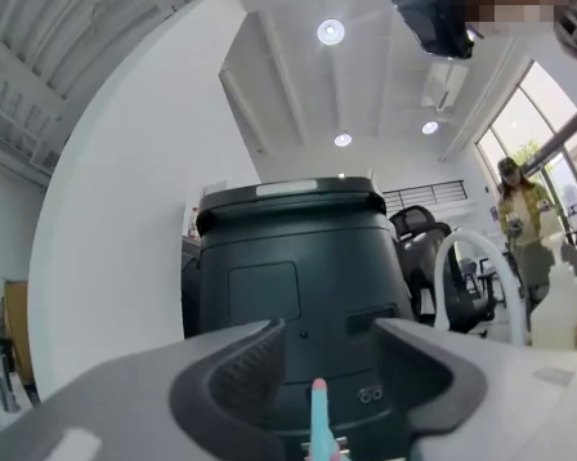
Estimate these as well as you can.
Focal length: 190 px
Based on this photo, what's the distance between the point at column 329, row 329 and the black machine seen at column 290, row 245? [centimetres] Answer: 20 cm.
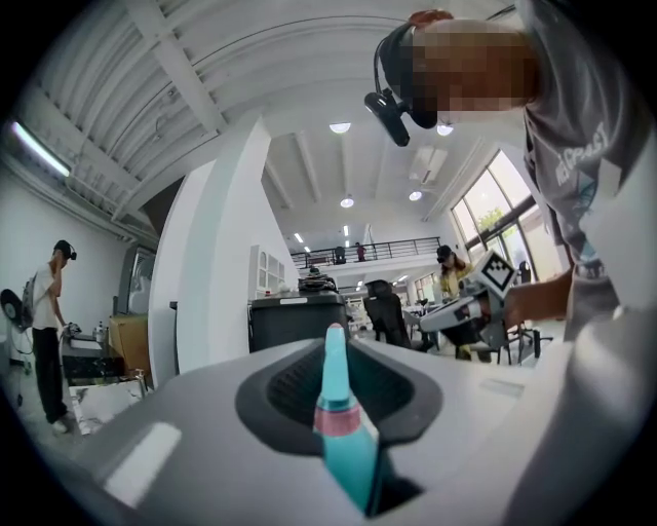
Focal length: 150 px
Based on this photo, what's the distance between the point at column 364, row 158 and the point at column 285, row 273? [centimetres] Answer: 504 cm.
